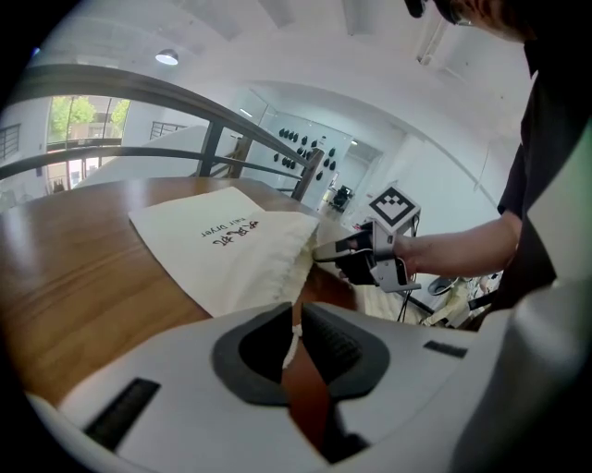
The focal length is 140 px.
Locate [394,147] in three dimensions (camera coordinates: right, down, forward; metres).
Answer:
(2.323, -2.074, 2.593)

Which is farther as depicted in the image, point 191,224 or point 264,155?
point 264,155

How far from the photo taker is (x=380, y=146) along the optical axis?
8.954 ft

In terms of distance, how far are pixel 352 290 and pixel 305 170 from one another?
1.746m

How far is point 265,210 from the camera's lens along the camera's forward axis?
404 millimetres

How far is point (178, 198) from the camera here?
24.8 cm

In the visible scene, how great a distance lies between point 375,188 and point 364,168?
5.545ft

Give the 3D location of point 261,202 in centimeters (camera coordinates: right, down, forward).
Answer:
(-11.6, -10.3, 44.1)

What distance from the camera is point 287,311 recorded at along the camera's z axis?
95 mm

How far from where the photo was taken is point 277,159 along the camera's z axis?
3.742 meters

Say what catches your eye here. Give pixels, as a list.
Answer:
- white drawstring [292,349]

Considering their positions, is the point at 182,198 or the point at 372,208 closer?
the point at 372,208

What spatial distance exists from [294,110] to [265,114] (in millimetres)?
854

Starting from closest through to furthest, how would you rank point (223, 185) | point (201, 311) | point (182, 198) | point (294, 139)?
point (201, 311), point (182, 198), point (223, 185), point (294, 139)

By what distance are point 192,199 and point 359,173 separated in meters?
4.638

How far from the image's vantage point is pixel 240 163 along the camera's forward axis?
2.406 ft

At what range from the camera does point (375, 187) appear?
260.7cm

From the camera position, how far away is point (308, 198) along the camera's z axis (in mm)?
3938
